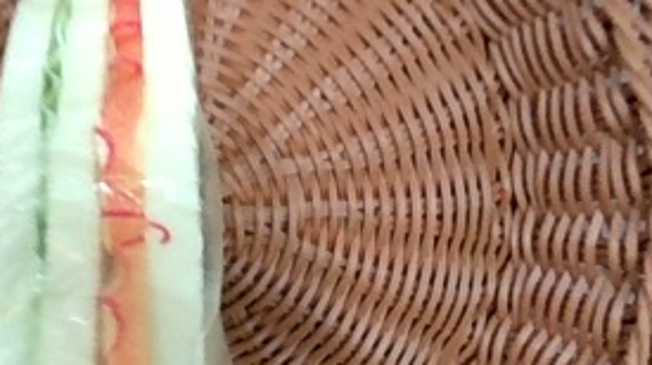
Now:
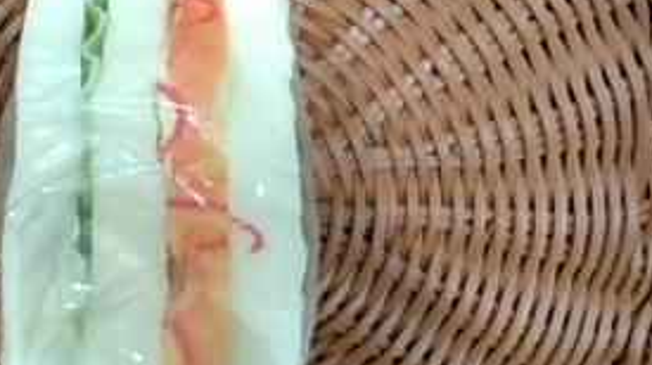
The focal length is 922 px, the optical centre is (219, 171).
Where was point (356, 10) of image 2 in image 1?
[259, 55]
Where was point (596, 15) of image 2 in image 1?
[442, 44]
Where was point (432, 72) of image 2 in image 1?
[321, 97]
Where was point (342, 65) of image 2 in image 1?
[252, 98]
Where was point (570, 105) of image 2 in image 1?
[429, 114]
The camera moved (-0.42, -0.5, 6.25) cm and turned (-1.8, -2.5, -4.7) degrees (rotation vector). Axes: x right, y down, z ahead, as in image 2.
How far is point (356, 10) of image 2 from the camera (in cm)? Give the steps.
Match in image 1: (259, 55)
Lens distortion: small
Corrected for the turn = (259, 55) rotated by (1.8, 2.5, 4.7) degrees = (310, 30)
Disparity in x = 310 - 356 = -46 px
Pixels from centre = 310 - 219 = 91 px
Depth = (focal length * move right - pixels from centre * move ahead) / disparity = (922 * (-0.42) - 91 * 6.25) / (-46) = (-387.24 - 568.75) / (-46) = -955.99 / (-46) = 20.8 cm
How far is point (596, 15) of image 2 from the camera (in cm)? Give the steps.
Match in image 1: (442, 44)
Lens distortion: small
Corrected for the turn = (442, 44) rotated by (1.8, 2.5, 4.7) degrees = (497, 33)
Disparity in x = 497 - 596 = -99 px
Pixels from centre = 497 - 219 = 278 px
Depth = (focal length * move right - pixels from centre * move ahead) / disparity = (922 * (-0.42) - 278 * 6.25) / (-99) = (-387.24 - 1737.5) / (-99) = -2124.74 / (-99) = 21.5 cm
